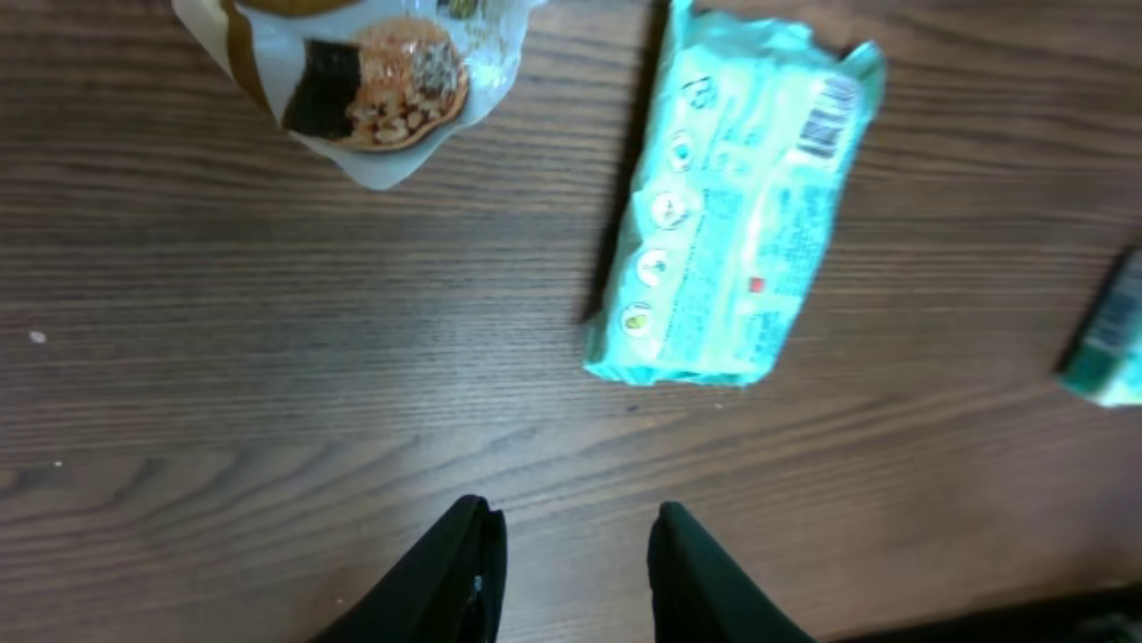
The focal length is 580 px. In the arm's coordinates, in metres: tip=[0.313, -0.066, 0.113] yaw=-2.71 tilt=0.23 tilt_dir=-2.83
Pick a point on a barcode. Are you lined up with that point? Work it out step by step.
Barcode: at (823, 140)
Spot straight below the gripper: (492, 257)
Offset right in the picture ≈ 0.107 m
Offset up in the picture ≈ 0.040 m
Picture right, in the arm's axes = (cos(yaw), sin(yaw)) = (cos(-2.71), sin(-2.71)) = (-0.908, -0.418)
Picture up, in the arm's axes = (-sin(yaw), cos(yaw)) = (0.418, -0.908)
Move = offset right · picture right + offset up · picture up = 0.107 · (-0.908, -0.418) + 0.040 · (0.418, -0.908) = (-0.080, -0.081) m
Target = tip + move = (0.313, -0.066) + (-0.080, -0.081) = (0.233, -0.147) m
Distance to move = √((-0.080)² + (-0.081)²) = 0.114 m
Lined up (within 0.02 m)? 0.114 ≥ 0.02, so no
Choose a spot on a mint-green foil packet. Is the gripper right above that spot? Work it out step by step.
Mint-green foil packet: at (762, 108)
Spot straight below the gripper: (492, 257)
Offset right in the picture ≈ 0.083 m
Offset up in the picture ≈ 0.051 m
Picture right, in the arm's axes = (cos(yaw), sin(yaw)) = (cos(-2.71), sin(-2.71)) = (-0.908, -0.418)
Picture up, in the arm's axes = (-sin(yaw), cos(yaw)) = (0.418, -0.908)
Move = offset right · picture right + offset up · picture up = 0.083 · (-0.908, -0.418) + 0.051 · (0.418, -0.908) = (-0.054, -0.081) m
Target = tip + move = (0.313, -0.066) + (-0.054, -0.081) = (0.259, -0.147) m
Distance to move = √((-0.054)² + (-0.081)²) = 0.097 m
Lined up (within 0.02 m)? 0.097 ≥ 0.02, so no
